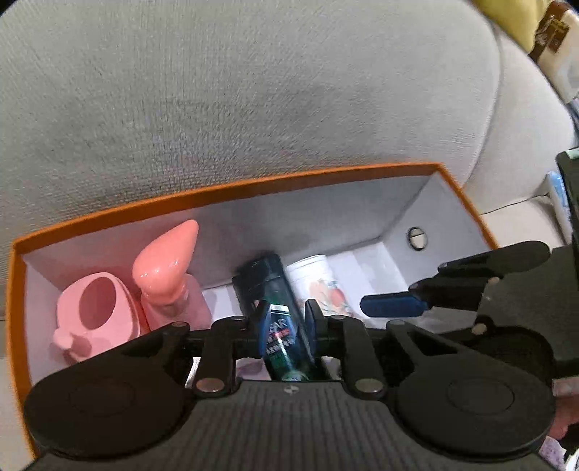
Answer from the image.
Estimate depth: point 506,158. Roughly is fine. 31 centimeters.
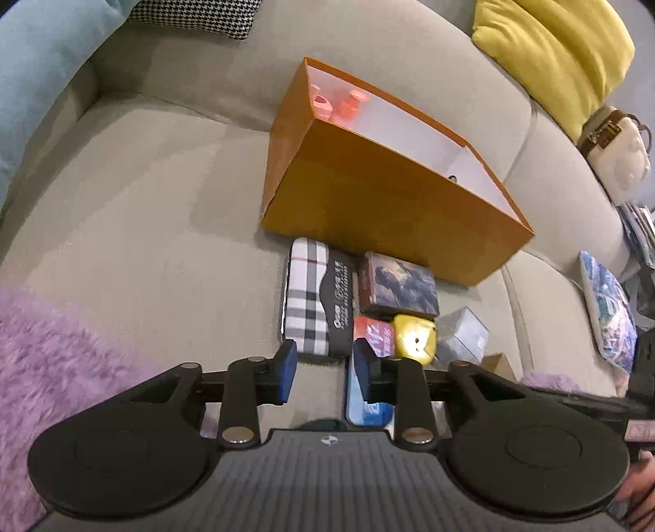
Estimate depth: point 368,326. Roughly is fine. 26 centimeters.
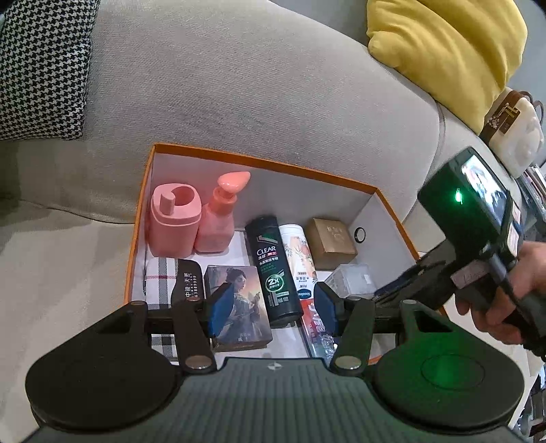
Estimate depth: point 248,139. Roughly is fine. 27 centimeters.
